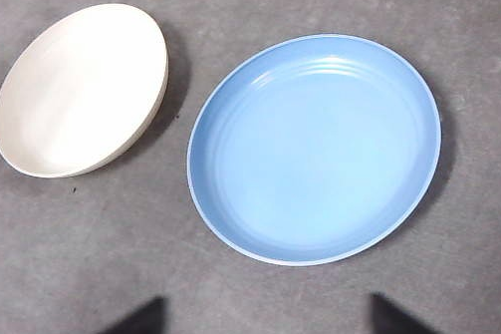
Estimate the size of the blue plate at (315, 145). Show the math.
Physical size ≈ 19.6 cm
Edge pixels: (188, 150), (438, 150)
Size in the image = 438 − 188 = 250 px
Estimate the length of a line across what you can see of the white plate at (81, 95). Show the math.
Physical size ≈ 19.7 cm
Edge pixels: (10, 165), (154, 21)
Size in the image = √((154 − 10)² + (165 − 21)²) = 204 px
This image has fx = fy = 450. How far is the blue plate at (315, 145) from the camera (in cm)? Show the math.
Depth = focal length × physical size / size in the image = 450 × 19.6 / 250 = 35.3 cm
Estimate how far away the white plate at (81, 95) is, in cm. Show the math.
Depth = focal length × physical size / size in the image = 450 × 19.7 / 204 = 43.5 cm
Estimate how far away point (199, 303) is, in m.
0.354
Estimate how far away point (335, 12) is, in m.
0.420
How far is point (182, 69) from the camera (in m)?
0.450
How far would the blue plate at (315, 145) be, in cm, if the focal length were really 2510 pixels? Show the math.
Depth = focal length × physical size / size in the image = 2510 × 19.6 / 250 = 196.8 cm
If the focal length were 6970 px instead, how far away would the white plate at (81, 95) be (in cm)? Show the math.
Depth = focal length × physical size / size in the image = 6970 × 19.7 / 204 = 673.1 cm
